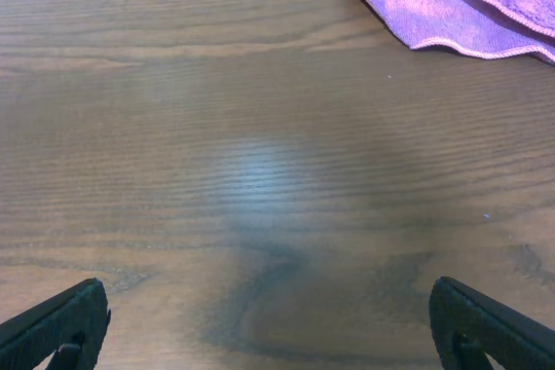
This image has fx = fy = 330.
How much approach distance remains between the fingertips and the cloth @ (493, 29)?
226 mm.
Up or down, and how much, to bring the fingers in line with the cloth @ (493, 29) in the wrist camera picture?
74 mm up.
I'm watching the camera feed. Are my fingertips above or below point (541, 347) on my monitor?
Above.
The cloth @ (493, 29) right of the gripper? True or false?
True.
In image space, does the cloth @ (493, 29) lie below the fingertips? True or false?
False.
